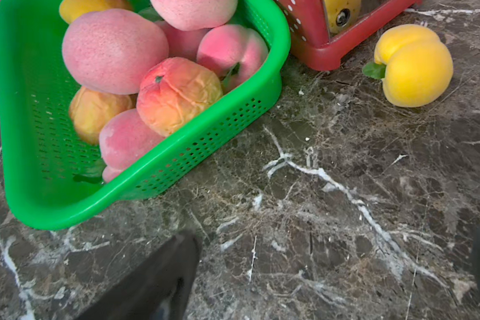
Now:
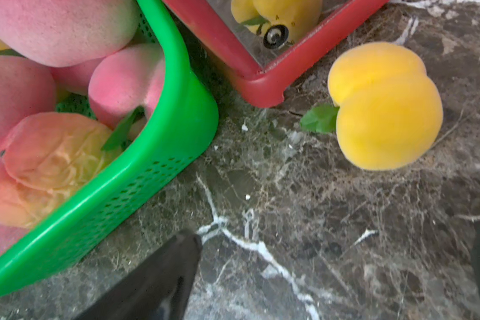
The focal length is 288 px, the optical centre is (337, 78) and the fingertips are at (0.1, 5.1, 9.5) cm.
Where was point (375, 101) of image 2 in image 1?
[414, 53]
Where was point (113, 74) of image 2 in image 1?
[224, 37]
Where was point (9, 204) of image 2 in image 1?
[170, 107]
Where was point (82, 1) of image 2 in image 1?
out of view
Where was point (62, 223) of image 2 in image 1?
[200, 126]
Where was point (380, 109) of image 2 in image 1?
[417, 58]
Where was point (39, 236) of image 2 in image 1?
[186, 133]
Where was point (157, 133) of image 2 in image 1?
[269, 72]
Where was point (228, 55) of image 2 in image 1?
[311, 27]
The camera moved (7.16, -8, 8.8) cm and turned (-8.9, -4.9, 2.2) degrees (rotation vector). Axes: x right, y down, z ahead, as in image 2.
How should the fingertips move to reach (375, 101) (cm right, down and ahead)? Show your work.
Same point in image 1: (414, 53)
Lens distortion: small
With the camera's turn undone = (414, 53) rotated by (8.9, 4.9, -2.2) degrees = (442, 2)
Parallax in y = 2 - 101 = -99 px
Pixels from centre = 2 - 78 = -76 px
Depth = (focal length * move down - pixels from centre * move ahead) / parallax = (288 * (-8) - (-76) * 8.8) / (-99) = (-2304 - (-668.8)) / (-99) = -1635.2 / (-99) = 16.5 cm
Right of the camera = (x - centre x) * depth / focal length = (375 - 337) * 16.5 / 288 = 2.2 cm
Down from the camera = (y - centre y) * depth / focal length = (101 - 78) * 16.5 / 288 = 1.3 cm
From the fingertips = (right, down, depth) - fingertips = (2.2, 1.3, 16.5) - (0.1, 5.1, 9.5) = (2.1, -3.8, 7.0) cm
Between the fingers? no
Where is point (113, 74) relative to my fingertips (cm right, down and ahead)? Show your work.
Same point in image 1: (224, 37)
Lens distortion: small
With the camera's turn undone = (224, 37) rotated by (8.9, 4.9, -2.2) degrees = (246, -4)
Parallax in x = 246 - 113 = 133 px
Pixels from centre = 246 - 337 = -91 px
Depth = (focal length * move right - pixels from centre * move ahead) / parallax = (288 * 7.16 - (-91) * 8.8) / 133 = (2062.08 - (-800.8)) / 133 = 2862.88 / 133 = 21.5 cm
Right of the camera: about -16.9 cm
Down from the camera: about -0.3 cm
From the fingertips = (right, down, depth) - fingertips = (-16.9, -0.3, 21.5) - (0.1, 5.1, 9.5) = (-17.0, -5.4, 12.0) cm
Between the fingers? no
